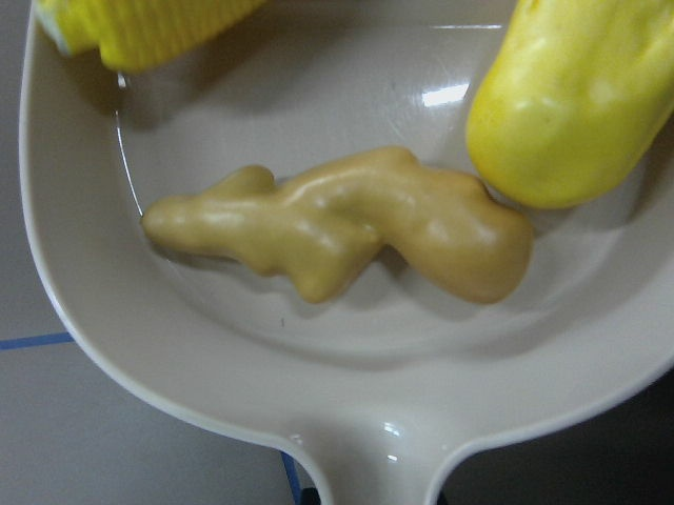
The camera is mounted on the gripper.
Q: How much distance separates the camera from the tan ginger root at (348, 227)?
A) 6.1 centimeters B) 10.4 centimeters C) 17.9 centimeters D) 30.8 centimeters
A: C
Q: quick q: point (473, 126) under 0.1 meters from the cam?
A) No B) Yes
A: A
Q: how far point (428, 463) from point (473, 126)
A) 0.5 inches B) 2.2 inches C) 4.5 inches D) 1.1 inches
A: C
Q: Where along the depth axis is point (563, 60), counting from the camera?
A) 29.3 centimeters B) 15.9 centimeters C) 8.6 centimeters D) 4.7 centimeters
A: B
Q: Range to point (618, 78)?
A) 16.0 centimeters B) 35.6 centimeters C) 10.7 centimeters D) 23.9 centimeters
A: A
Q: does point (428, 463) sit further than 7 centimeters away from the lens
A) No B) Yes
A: B
